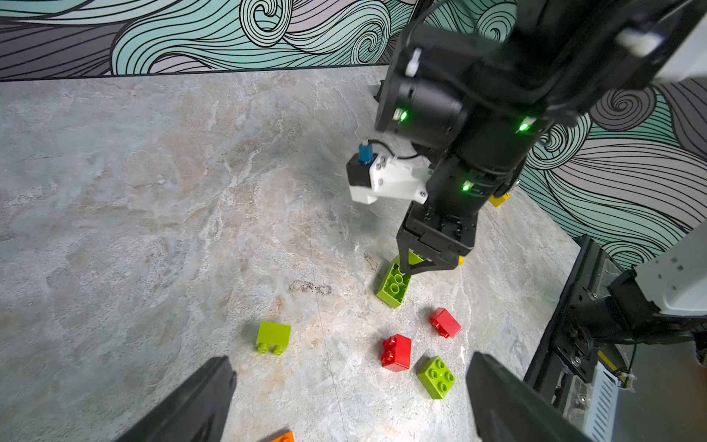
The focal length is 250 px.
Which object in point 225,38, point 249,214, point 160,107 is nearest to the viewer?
point 249,214

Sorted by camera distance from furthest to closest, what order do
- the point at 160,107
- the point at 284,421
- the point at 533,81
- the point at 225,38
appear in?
the point at 225,38 → the point at 160,107 → the point at 284,421 → the point at 533,81

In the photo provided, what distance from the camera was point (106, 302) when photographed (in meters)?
0.245

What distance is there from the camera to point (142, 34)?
403 mm

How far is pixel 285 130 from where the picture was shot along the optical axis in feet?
1.508

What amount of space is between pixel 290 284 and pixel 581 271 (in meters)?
0.631

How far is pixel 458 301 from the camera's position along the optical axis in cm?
39.4

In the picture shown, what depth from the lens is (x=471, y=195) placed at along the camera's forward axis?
23.1 cm

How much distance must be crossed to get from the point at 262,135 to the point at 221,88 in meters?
0.127

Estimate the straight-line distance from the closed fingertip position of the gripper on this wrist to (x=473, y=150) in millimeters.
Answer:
187

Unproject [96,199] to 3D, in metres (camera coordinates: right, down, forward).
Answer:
(-0.296, -0.028, 0.290)

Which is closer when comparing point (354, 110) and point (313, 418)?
point (313, 418)

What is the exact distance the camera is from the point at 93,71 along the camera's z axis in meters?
0.391

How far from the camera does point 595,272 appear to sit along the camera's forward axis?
0.563m

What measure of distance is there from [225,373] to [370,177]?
0.222 m

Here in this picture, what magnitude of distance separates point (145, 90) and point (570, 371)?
801 mm

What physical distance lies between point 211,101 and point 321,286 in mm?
361

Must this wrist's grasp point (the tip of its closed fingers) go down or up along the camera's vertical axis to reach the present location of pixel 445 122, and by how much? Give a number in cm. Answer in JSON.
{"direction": "up", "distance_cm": 12.6}

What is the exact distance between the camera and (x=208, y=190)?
34.5cm

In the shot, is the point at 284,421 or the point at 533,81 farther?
the point at 284,421

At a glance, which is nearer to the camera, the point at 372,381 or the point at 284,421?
the point at 284,421

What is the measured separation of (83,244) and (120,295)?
0.070 metres

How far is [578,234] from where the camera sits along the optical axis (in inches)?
25.90

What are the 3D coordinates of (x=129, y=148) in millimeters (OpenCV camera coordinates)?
(-298, -97, 337)

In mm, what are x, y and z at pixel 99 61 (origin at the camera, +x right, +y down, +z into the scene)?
(-392, -241, 390)

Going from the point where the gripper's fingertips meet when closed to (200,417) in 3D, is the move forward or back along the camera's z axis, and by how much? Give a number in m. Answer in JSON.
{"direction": "back", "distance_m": 0.019}

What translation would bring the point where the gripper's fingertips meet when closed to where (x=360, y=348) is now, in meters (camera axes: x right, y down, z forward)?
(0.014, 0.092, 0.211)
